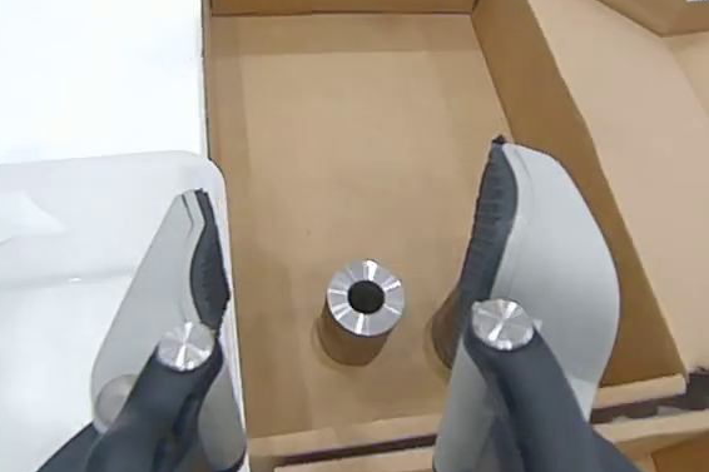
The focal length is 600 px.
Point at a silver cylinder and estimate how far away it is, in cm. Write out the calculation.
Pixel: (361, 312)
Edge pixels: (326, 290), (389, 333)
Apparent size = √((389 - 326)² + (333 - 290)²) = 76 px
Actual size ≈ 3.7 cm
Distance from the camera = focal length × actual size / apparent size = 600 × 3.7 / 76 = 29.2 cm
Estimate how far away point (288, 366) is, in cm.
31.7
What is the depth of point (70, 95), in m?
0.390
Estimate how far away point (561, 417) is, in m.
0.076
